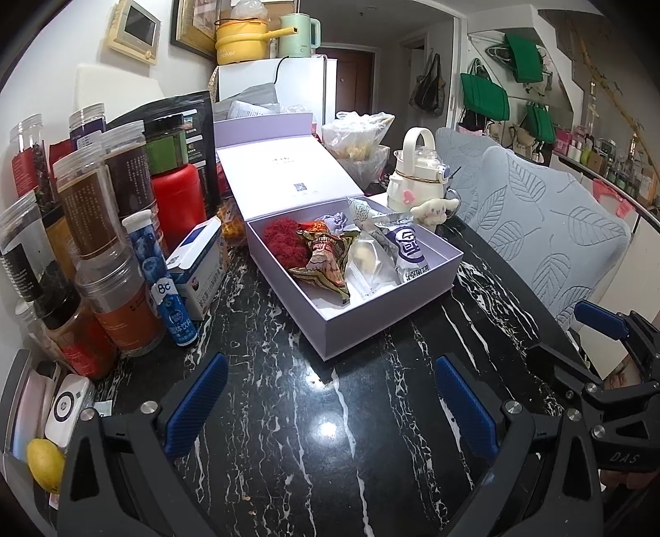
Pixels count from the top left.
> From the white-and-purple packet at 408,248, how far is the red bottle at 177,206? Round it. Answer in a sentence.
Taking depth into account, the white-and-purple packet at 408,248 and the red bottle at 177,206 are 31 centimeters apart.
> For the white-and-purple packet at 408,248 and point 354,335, which is farther from the camera? Answer in a sentence.
Of the white-and-purple packet at 408,248 and point 354,335, the more remote from the camera is the white-and-purple packet at 408,248.
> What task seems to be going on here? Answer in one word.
Packing
> Could you work out the distance between the blue tube at 157,276 and the crinkled snack bag at 326,260? Round it. Answer in a sentence.
The direct distance between the blue tube at 157,276 and the crinkled snack bag at 326,260 works out to 18 centimeters.
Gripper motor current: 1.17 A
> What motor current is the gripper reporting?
1.17 A
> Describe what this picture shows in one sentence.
Dark gripper jaws with blue pads reach over a black marbled countertop holding an open lavender box of packets, with jars and bottles on the left and a patterned chair cover on the right.
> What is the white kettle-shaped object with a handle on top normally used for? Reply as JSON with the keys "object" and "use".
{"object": "kettle", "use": "heating water"}
> What is the true 3D distance from point 496,156 to the open lavender box at 371,318? Round it. Answer in a sentence.
Going straight from point 496,156 to the open lavender box at 371,318 covers 57 centimeters.
